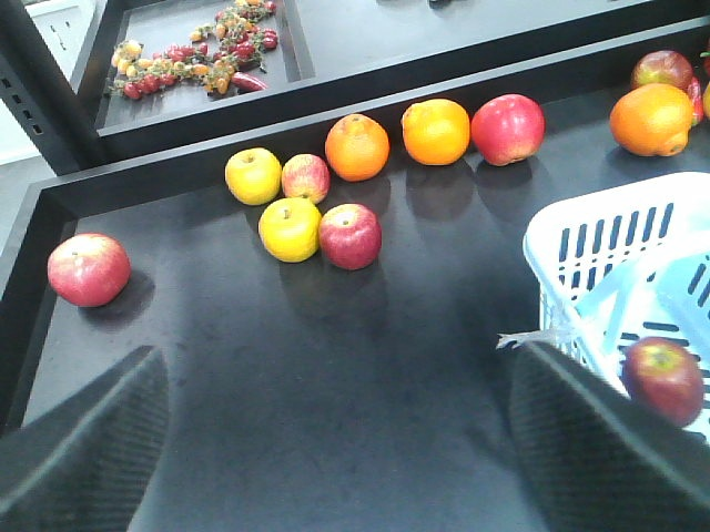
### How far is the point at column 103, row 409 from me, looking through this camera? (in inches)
3.5 in or so.

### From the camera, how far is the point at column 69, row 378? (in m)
The camera is 0.639 m from the point at column 69, row 378.

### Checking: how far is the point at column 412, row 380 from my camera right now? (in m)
0.562 m from the camera.

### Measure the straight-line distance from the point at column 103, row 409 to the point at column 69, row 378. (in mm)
The distance is about 628 mm.

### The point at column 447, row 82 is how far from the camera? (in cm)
About 80.6 cm from the camera.

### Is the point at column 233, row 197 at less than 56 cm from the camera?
No.

